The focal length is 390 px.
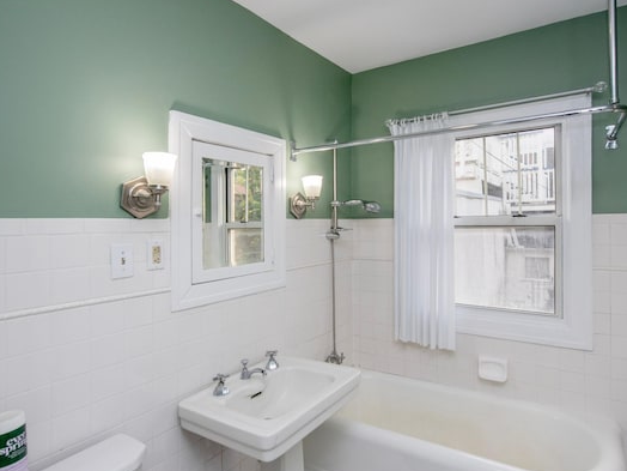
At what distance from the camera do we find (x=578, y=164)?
2015mm

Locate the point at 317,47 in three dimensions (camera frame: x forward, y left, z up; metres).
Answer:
(2.45, -0.03, 1.17)

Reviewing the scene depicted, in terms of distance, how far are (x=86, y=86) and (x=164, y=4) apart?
0.54 meters

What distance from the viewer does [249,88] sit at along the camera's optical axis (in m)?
2.04

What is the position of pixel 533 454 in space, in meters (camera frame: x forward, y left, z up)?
(2.02, -1.18, -1.17)

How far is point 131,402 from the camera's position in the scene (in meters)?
1.50

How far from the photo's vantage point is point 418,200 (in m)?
2.47

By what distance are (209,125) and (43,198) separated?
754mm

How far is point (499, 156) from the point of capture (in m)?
2.35

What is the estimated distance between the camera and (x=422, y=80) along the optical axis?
2549mm

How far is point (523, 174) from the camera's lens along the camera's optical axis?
2.26 meters

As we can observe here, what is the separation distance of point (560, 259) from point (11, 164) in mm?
2493

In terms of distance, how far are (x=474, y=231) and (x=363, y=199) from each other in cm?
80

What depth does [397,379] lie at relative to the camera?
2479 millimetres

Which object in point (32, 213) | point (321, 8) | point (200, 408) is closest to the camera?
point (32, 213)

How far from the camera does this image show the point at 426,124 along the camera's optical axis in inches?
97.2

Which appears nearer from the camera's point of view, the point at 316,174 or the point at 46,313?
the point at 46,313

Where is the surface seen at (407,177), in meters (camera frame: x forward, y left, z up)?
(2.51, -0.61, 0.37)

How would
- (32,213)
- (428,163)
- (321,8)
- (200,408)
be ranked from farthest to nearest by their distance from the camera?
(428,163) > (321,8) > (200,408) > (32,213)

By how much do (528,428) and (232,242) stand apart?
1.86m

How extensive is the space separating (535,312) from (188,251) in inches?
76.5

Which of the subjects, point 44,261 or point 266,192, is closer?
point 44,261

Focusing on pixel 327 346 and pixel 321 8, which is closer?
pixel 321 8
